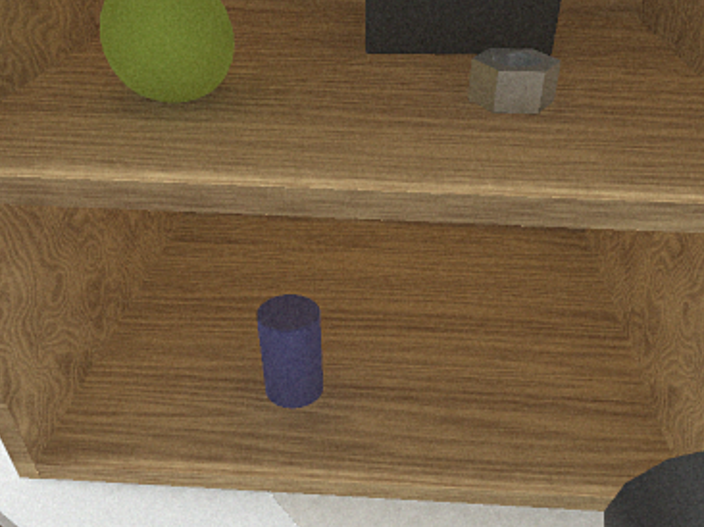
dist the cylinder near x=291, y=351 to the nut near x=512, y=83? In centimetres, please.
18.7 cm.

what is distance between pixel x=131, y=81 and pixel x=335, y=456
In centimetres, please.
22.5 cm.

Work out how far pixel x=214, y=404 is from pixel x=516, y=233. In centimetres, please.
32.0 cm.

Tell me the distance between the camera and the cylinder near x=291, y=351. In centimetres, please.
37.9 cm.

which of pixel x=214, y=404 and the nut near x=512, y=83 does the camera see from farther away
Pixel x=214, y=404.

